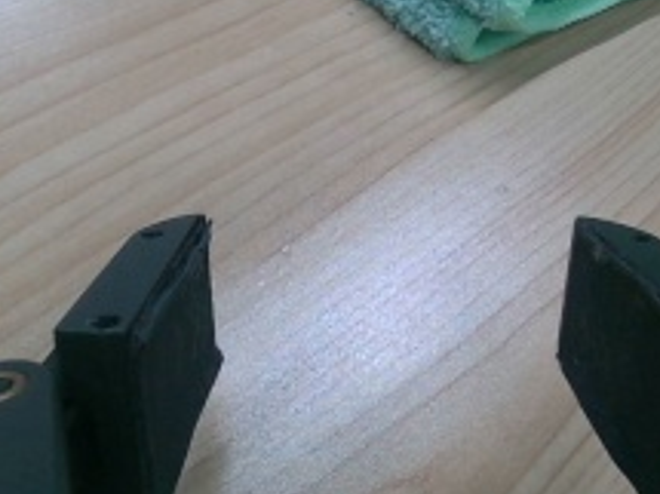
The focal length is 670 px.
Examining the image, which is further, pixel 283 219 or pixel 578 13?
pixel 578 13

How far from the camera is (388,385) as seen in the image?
0.422 feet

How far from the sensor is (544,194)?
16.1 centimetres

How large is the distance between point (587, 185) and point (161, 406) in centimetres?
12.8

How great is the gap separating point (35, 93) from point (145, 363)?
0.388ft

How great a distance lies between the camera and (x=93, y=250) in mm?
139

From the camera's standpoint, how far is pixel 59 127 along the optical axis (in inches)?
6.20

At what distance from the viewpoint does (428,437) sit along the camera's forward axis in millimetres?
123

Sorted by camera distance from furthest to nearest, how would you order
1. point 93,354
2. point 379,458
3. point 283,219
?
point 283,219
point 379,458
point 93,354

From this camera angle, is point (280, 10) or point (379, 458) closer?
point (379, 458)

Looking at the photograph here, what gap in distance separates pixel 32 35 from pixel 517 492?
0.158 m

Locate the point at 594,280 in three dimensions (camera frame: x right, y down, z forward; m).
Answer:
(0.035, 0.005, 0.088)

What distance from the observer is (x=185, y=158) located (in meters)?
0.156

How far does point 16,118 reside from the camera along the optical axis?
158 mm

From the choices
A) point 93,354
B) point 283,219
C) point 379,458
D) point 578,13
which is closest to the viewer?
point 93,354

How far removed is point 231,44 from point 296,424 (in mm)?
106

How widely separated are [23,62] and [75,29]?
1.7cm

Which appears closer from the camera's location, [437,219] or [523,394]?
[523,394]

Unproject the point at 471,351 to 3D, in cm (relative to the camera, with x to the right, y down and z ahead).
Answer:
(2.9, 2.1, 13.5)

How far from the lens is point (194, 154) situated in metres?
0.157

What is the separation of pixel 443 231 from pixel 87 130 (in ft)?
0.281

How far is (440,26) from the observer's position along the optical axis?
18.0 cm

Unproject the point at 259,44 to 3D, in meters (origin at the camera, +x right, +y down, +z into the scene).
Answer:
(-0.019, -0.054, 0.181)
